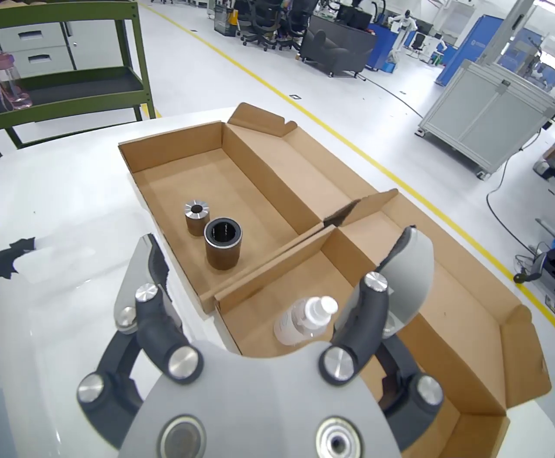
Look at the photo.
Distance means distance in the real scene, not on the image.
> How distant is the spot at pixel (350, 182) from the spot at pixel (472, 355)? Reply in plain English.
Approximately 0.38 m.
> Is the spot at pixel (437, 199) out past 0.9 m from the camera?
yes
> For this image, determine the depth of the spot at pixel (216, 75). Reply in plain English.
I'd say 2.16 m.
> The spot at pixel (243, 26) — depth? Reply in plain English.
Close to 3.23 m.
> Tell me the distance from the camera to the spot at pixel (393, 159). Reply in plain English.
Maybe 1.73 m.
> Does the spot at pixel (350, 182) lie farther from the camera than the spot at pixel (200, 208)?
yes
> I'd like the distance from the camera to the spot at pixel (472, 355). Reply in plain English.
Somewhere near 0.24 m.
